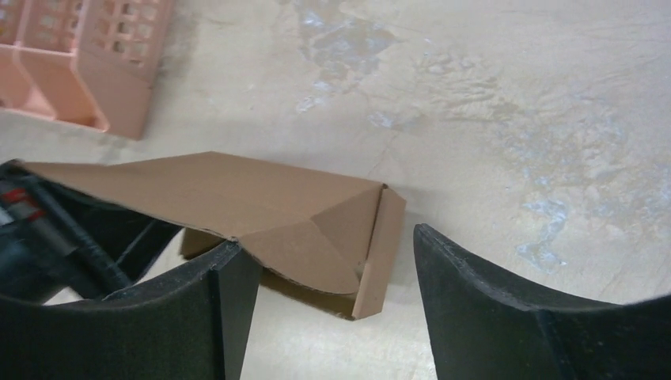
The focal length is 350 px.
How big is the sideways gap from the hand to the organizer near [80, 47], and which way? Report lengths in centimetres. Maybe 24.3 centimetres to the left.
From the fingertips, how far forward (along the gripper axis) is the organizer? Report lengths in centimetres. 22.6 centimetres along the approach axis.
